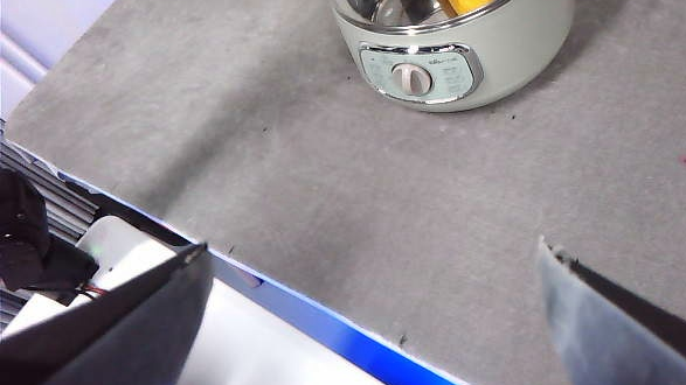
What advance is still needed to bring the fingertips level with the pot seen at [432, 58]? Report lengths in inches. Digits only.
13.8
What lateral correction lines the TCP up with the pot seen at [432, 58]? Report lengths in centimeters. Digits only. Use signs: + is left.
-4.5
